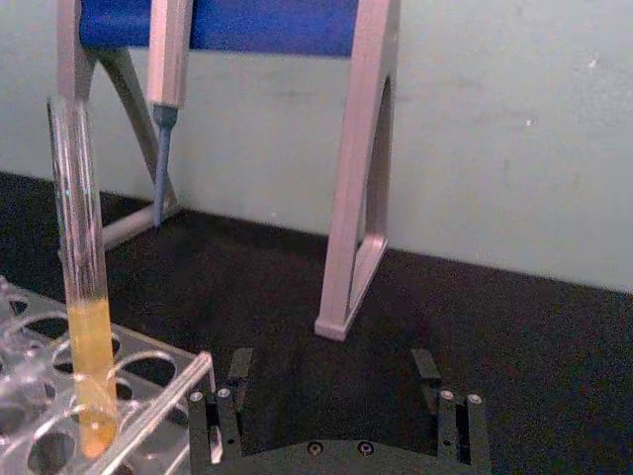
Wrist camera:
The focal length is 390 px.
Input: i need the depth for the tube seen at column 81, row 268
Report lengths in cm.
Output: 18.2 centimetres
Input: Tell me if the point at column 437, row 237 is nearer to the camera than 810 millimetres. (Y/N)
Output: Y
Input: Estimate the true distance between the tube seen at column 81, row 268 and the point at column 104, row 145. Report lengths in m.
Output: 0.435 metres
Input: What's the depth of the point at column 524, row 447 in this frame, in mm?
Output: 228 millimetres
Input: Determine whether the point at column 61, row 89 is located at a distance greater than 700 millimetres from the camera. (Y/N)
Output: N
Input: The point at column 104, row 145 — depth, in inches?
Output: 21.5 inches
